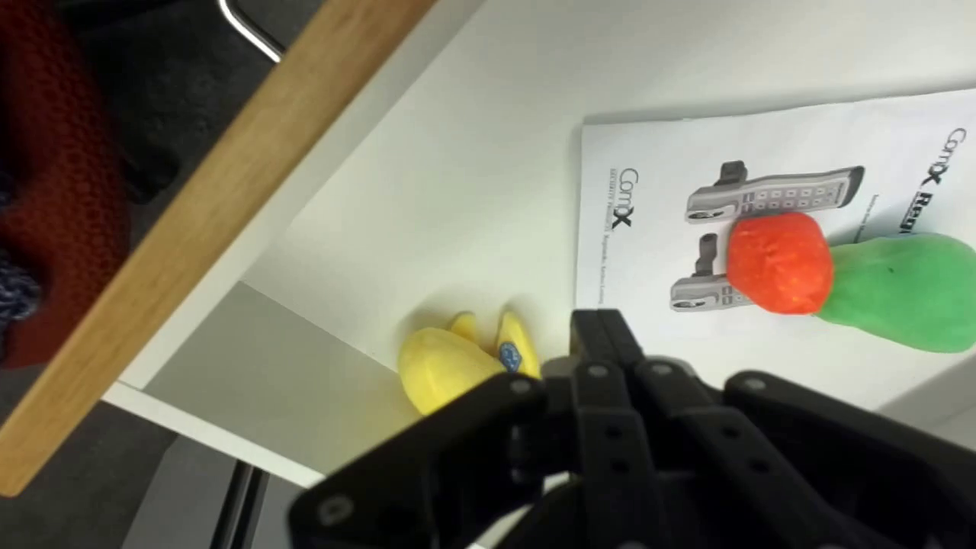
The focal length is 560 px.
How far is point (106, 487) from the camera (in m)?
1.447
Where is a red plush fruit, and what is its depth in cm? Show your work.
Location: (781, 264)
Opposite edges: (780, 214), (780, 313)
Size in the image = 313 - 214 = 99 px
True size ≈ 5.3 cm
Depth = focal length × true size / size in the image = 560 × 5.3 / 99 = 30.0 cm
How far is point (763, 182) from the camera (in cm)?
29.5
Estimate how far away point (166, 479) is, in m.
1.083
